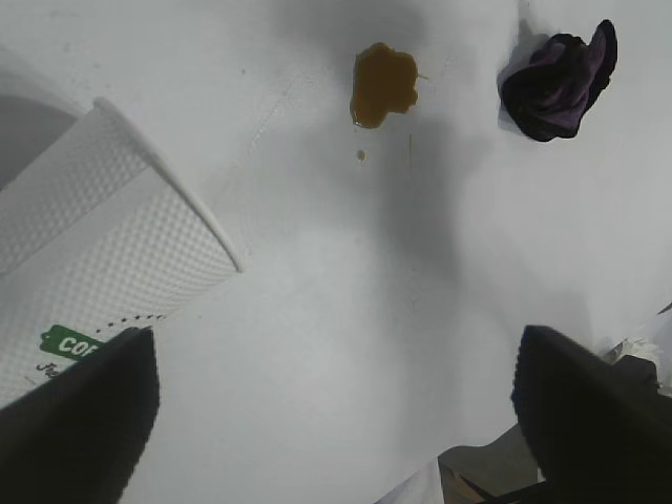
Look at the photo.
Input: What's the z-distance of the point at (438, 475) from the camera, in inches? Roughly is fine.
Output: 18in.
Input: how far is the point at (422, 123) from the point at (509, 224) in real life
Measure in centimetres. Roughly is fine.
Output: 13cm.
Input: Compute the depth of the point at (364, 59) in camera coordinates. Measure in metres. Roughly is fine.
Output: 0.32m.
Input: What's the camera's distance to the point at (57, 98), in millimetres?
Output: 229mm.
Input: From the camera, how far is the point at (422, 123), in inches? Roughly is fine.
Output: 14in.
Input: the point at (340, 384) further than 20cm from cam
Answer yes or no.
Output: Yes.
